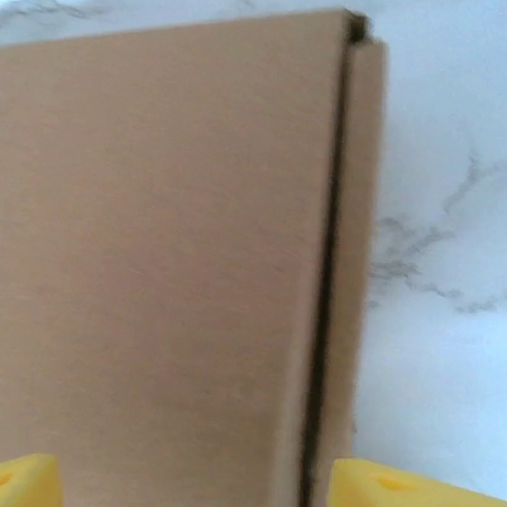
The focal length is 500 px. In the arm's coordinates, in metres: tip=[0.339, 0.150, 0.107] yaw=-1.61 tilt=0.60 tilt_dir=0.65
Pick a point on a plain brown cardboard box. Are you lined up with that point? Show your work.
Plain brown cardboard box: at (84, 249)
Spot straight below the gripper: (229, 452)
Offset right in the picture ~ -0.042 m
Offset up in the picture ~ 0.047 m
Picture right, in the arm's axes = (cos(yaw), sin(yaw)) = (cos(-1.61), sin(-1.61)) = (-0.039, -0.999)
Picture up, in the arm's axes = (-sin(yaw), cos(yaw)) = (0.999, -0.039)
Move = offset right * picture right + offset up * picture up = -0.042 * (-0.039, -0.999) + 0.047 * (0.999, -0.039) = (0.049, 0.040) m
Goal = tip + move = (0.339, 0.150) + (0.049, 0.040) = (0.388, 0.190) m
Distance to move = sqrt(0.049**2 + 0.040**2) = 0.063 m
Lined up (within 0.02 m)? 0.063 >= 0.02, so no
